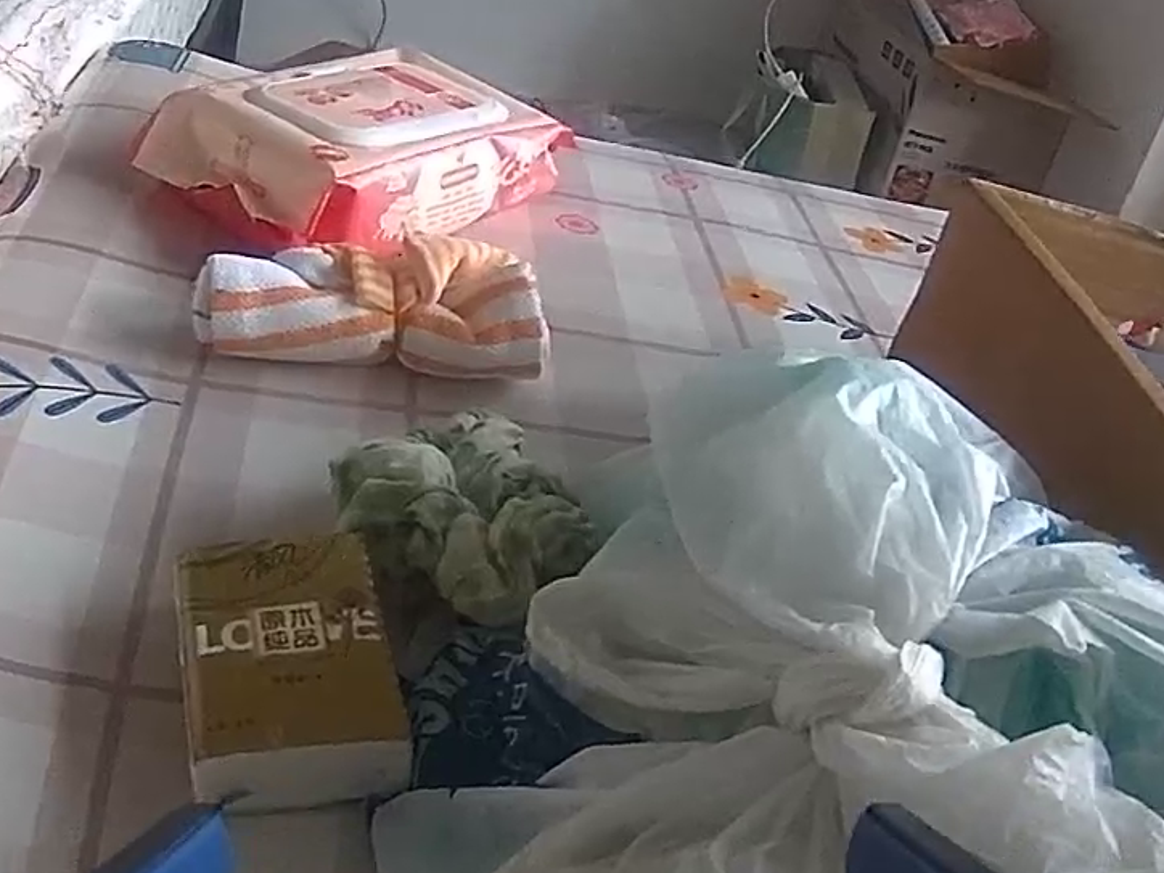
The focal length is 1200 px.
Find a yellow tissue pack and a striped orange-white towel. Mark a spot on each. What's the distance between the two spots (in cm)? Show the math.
Yellow tissue pack: pixel (288, 679), depth ≈ 29.3 cm
Striped orange-white towel: pixel (377, 317), depth ≈ 43.4 cm
Offset in the image plane ≈ 11.7 cm
Depth offset = 43.4 - 29.3 = 14.1 cm
Total distance = √(offset in the image plane² + depth offset²) = √(11.7² + 14.1²) = 18.3 cm
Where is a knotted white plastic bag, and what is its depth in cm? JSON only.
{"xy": [750, 741], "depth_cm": 24.1}
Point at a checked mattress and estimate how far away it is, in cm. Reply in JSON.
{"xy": [15, 574], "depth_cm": 33.0}
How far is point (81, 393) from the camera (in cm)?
40.0
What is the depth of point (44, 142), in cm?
52.8
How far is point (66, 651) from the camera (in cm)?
31.6
